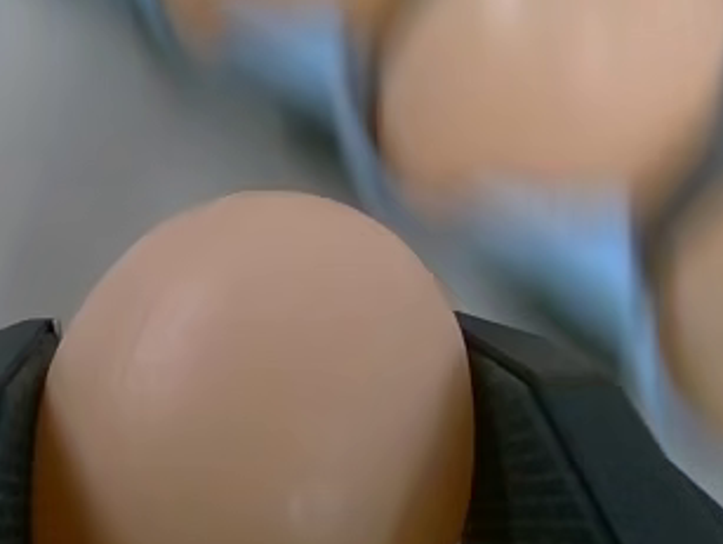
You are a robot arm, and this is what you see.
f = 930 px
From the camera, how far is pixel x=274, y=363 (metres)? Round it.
0.08 metres
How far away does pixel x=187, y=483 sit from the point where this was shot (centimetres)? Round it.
7 centimetres
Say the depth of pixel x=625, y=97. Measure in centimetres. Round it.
14 centimetres
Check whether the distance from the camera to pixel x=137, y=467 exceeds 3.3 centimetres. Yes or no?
yes
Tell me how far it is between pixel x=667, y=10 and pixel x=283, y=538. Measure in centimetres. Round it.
10 centimetres
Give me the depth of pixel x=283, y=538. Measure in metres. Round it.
0.07 metres
